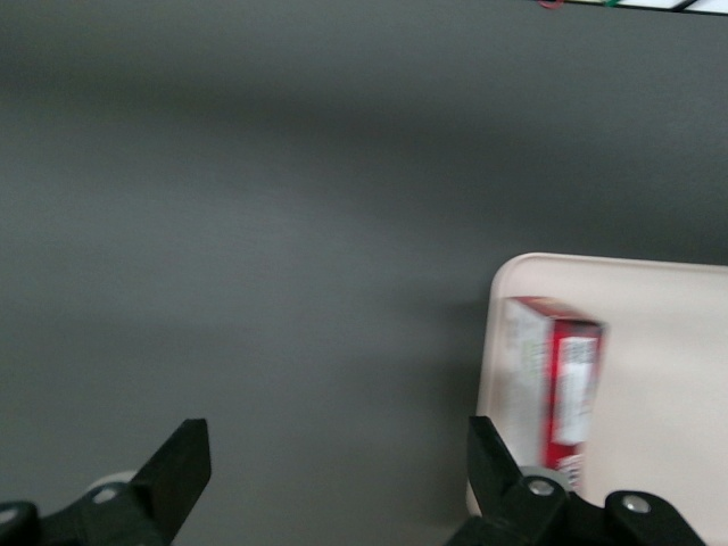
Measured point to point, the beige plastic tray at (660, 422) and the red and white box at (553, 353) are 174 mm apart.
